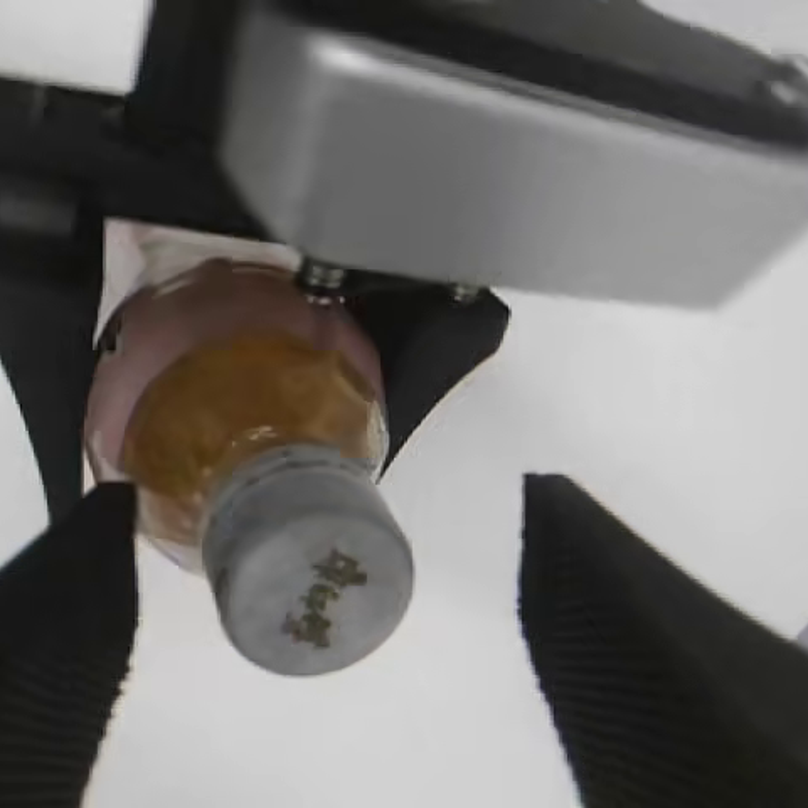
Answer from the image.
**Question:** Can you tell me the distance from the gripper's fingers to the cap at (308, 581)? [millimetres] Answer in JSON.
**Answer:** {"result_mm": 6}

